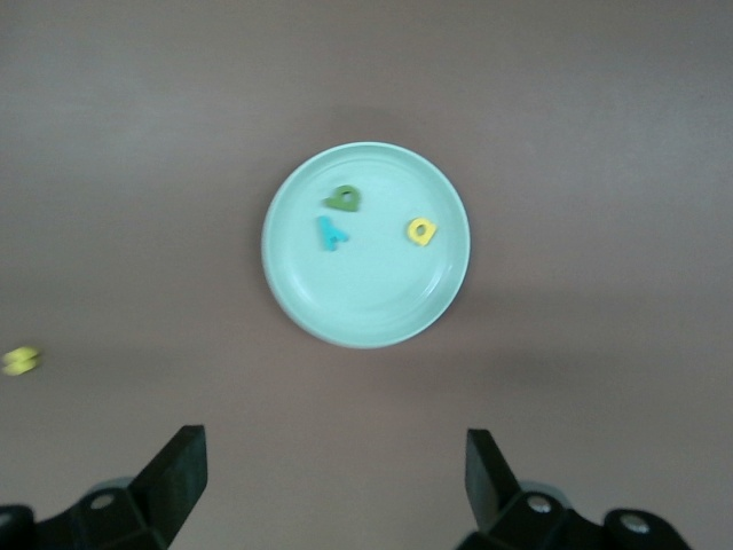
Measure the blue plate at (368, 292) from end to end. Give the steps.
Actual span ≈ 20.0 cm
Edge pixels: (262, 245), (469, 245)
Span in the image = 469 - 262 = 207 px
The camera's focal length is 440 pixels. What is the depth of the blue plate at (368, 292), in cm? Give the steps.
Depth = focal length × actual span / span in the image = 440 × 20.0 / 207 = 42.5 cm
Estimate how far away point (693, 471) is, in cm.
52.9
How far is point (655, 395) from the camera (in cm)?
50.8
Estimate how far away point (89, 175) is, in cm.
42.2
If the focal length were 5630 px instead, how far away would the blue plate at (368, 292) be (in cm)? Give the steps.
Depth = focal length × actual span / span in the image = 5630 × 20.0 / 207 = 544.0 cm
